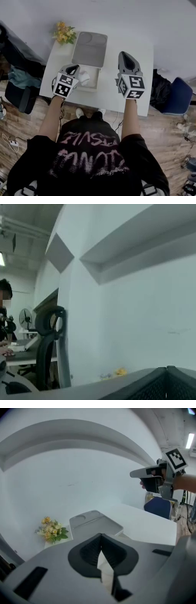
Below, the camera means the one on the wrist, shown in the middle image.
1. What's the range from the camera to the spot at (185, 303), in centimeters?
From the lens, the spot at (185, 303) is about 37.3 centimeters away.
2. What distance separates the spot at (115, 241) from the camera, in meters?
The z-distance from the camera to the spot at (115, 241) is 0.639 meters.
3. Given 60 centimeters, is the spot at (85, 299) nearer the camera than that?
No
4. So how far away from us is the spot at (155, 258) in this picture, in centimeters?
In this image, the depth of the spot at (155, 258) is roughly 51.9 centimeters.
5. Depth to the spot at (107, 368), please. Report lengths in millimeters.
In camera coordinates, the spot at (107, 368) has a depth of 776 millimeters.
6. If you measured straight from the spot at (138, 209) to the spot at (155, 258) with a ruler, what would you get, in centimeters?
The distance separating the spot at (138, 209) and the spot at (155, 258) is roughly 21.4 centimeters.
